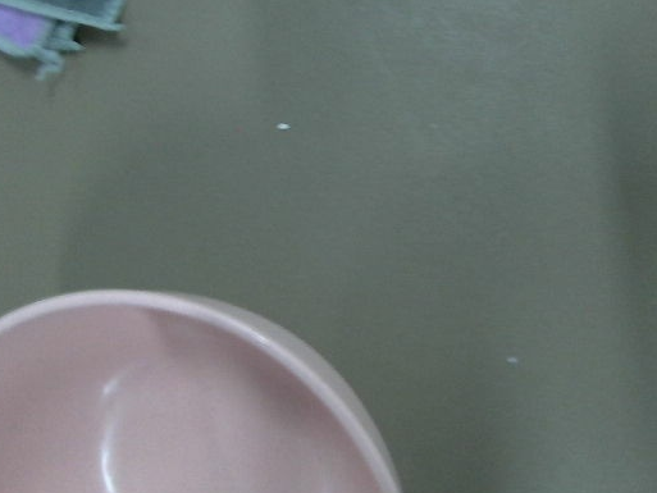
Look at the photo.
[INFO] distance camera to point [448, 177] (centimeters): 23.4
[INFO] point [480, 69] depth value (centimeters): 23.2
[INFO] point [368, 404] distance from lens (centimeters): 24.0
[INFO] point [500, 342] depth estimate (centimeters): 23.0
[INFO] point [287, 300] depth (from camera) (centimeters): 24.6
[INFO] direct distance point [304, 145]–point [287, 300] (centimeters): 6.5
